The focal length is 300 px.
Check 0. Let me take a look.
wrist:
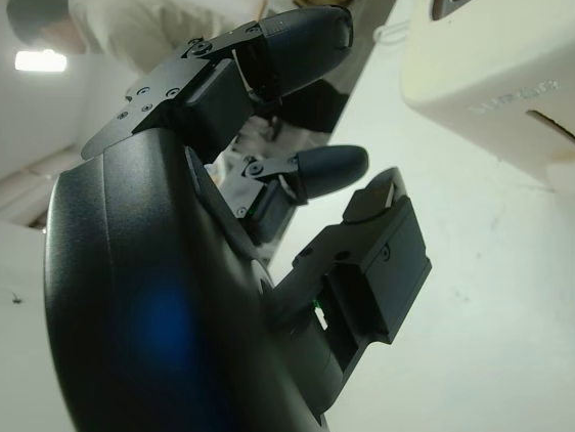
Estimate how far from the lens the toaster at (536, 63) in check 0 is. 11.5 cm
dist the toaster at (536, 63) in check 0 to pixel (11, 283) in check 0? 340.3 cm
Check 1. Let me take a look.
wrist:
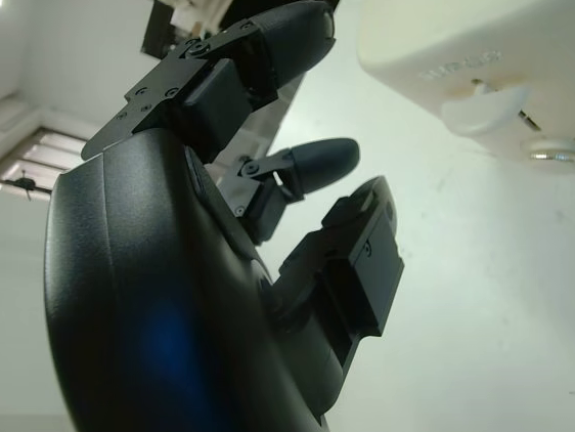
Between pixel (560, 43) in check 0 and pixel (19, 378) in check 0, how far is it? 289.0 cm
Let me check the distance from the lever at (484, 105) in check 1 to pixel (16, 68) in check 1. 498.6 cm
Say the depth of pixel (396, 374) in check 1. 26.6 cm
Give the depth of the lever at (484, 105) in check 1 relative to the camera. 13.8 cm
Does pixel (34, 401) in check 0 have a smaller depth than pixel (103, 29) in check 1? yes
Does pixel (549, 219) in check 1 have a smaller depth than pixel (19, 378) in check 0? yes
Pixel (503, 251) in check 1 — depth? 22.4 cm
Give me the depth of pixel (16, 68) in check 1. 345.5 cm
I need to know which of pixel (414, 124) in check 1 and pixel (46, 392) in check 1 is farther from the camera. pixel (46, 392) in check 1
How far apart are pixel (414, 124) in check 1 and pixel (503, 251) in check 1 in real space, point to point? 15.2 cm
